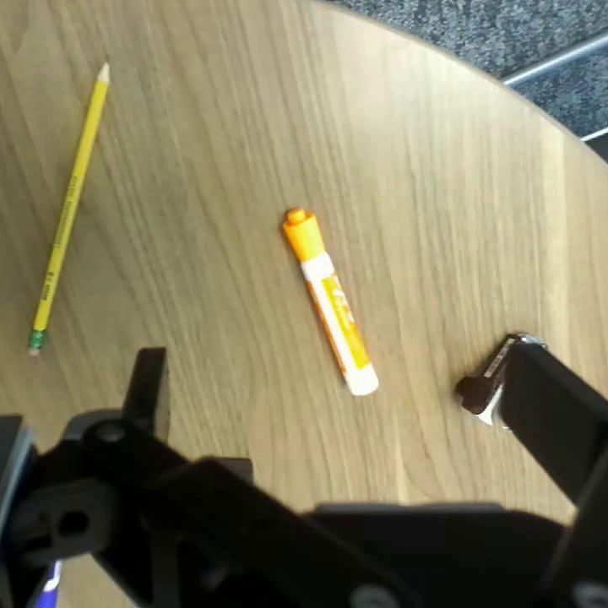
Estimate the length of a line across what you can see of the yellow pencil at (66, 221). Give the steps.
Real size ~ 18.8 cm
Opposite edges: (32, 354), (107, 62)
Apparent size = sqrt((107 - 32)**2 + (354 - 62)**2) = 301 px
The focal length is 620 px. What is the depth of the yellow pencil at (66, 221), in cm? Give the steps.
Distance = focal length * real size / apparent size = 620 * 18.8 / 301 = 38.7 cm
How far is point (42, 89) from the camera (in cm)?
34.9
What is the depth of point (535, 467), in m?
0.409
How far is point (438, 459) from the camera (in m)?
0.413
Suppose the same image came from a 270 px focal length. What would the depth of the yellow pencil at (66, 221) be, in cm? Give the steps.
Distance = focal length * real size / apparent size = 270 * 18.8 / 301 = 16.9 cm
